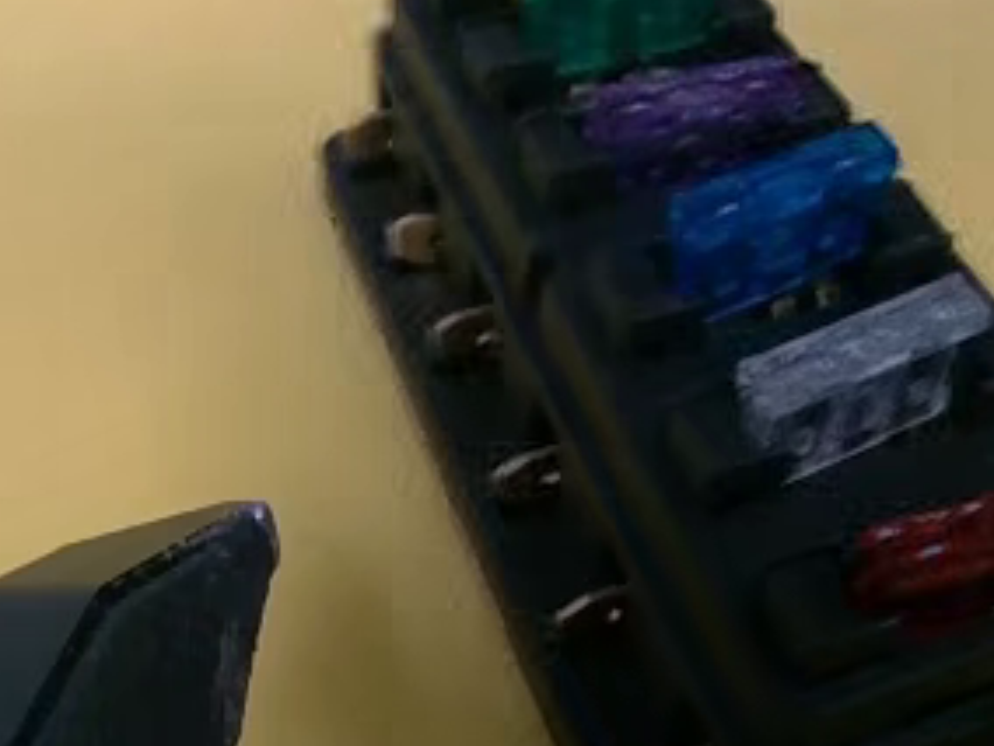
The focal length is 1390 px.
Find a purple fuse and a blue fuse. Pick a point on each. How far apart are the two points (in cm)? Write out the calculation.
Purple fuse: pixel (666, 124), depth ~ 12.5 cm
Blue fuse: pixel (768, 229), depth ~ 11.6 cm
Gap in the image plane ~ 1.3 cm
Depth gap = 12.5 - 11.6 = 0.9 cm
Total distance = sqrt(gap in the image plane**2 + depth gap**2) = sqrt(1.3**2 + 0.9**2) = 1.6 cm
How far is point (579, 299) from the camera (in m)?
0.12
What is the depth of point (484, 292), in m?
0.13
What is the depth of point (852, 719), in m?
0.10
